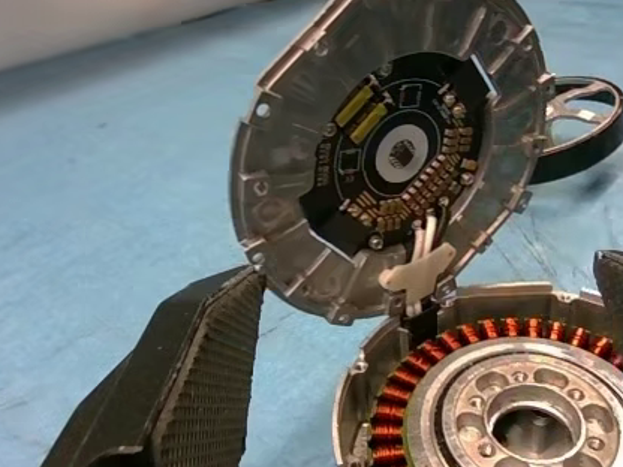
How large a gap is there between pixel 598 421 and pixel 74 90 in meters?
0.43

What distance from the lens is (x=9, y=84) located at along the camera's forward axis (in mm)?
475

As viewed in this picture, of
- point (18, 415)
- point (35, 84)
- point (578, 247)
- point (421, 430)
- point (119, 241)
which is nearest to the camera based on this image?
point (421, 430)

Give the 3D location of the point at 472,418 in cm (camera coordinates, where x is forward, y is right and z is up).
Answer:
(13.8, 3.8, -4.4)

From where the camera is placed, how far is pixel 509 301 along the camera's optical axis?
166mm

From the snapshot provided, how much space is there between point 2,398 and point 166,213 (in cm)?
11.1

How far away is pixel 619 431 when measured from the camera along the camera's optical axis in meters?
0.13

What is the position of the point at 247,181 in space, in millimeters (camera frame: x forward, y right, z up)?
(118, -12, 10)

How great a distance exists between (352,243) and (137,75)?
1.213 feet

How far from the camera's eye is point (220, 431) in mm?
85

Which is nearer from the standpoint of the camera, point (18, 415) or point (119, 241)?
point (18, 415)

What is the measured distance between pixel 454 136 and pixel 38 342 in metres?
0.17

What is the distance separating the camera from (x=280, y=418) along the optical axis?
17.9cm

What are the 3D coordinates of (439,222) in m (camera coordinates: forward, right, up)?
(0.157, 0.035, 0.003)

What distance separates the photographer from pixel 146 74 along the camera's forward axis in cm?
46.5

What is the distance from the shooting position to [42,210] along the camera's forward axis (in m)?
0.30

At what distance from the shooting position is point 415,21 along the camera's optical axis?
120mm

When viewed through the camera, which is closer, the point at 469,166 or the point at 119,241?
the point at 469,166

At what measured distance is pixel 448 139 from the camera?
0.480 feet

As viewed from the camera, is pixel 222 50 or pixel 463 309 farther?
pixel 222 50

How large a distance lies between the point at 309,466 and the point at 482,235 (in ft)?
0.26

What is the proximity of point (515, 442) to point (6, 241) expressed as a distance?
23.7 centimetres

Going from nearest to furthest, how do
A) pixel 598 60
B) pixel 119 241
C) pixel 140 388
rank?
pixel 140 388
pixel 119 241
pixel 598 60
